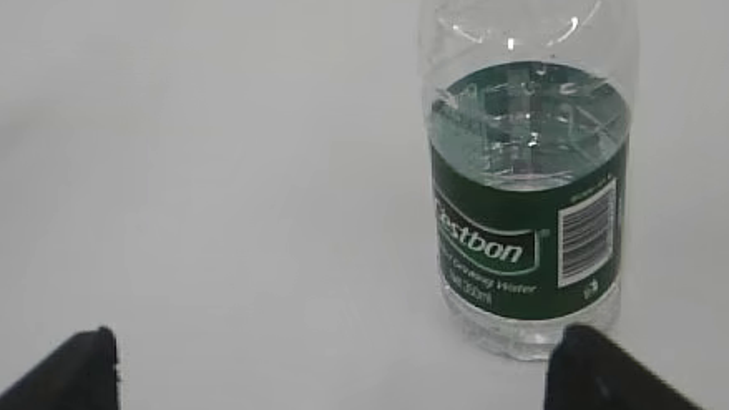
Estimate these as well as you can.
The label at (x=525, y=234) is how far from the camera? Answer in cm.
23.4 centimetres

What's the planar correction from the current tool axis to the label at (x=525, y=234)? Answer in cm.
6.0 centimetres right; 3.6 centimetres down

